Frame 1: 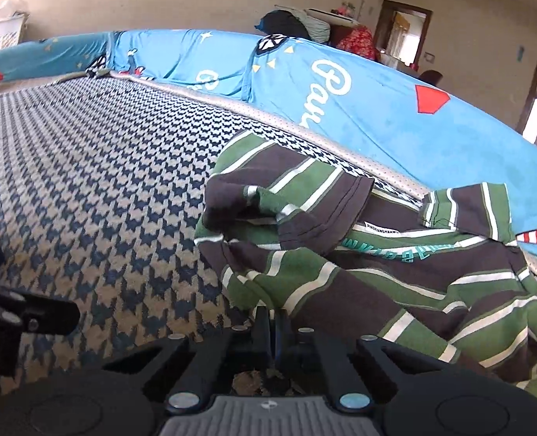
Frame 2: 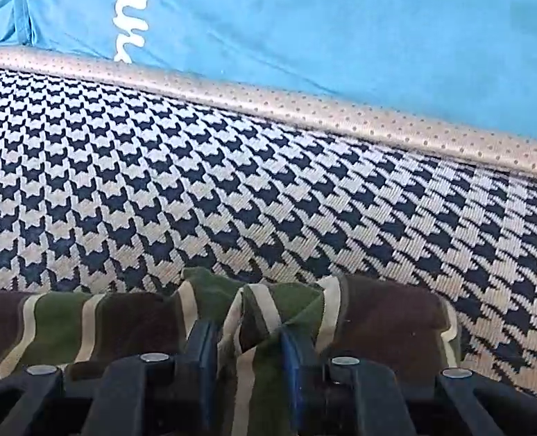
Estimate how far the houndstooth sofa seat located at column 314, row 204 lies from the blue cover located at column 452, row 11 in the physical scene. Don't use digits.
nineteen centimetres
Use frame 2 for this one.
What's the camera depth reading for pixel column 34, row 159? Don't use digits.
thirty-three centimetres
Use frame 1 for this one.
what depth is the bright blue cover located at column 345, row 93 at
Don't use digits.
forty-five centimetres
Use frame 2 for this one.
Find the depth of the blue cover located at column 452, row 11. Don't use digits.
thirty-four centimetres
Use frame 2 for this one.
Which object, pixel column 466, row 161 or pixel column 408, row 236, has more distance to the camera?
pixel column 466, row 161
